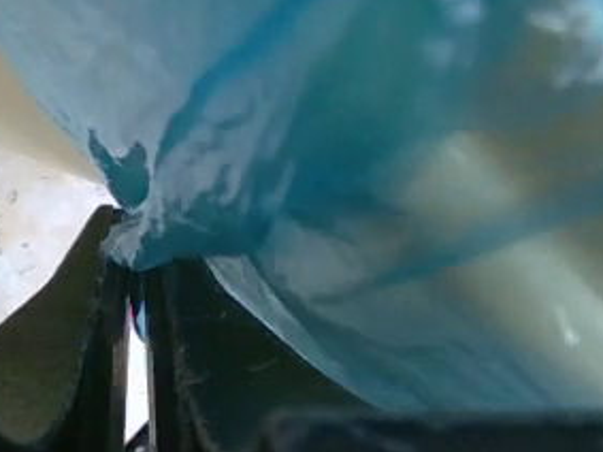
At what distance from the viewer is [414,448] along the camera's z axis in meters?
0.04

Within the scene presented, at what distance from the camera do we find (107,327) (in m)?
0.10

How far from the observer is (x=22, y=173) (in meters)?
0.28

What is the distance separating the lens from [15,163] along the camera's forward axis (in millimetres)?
277

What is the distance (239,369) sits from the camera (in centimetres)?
8.6

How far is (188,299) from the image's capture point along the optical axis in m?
0.10

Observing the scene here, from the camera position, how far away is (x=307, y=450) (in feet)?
0.11

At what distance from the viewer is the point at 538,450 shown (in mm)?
36
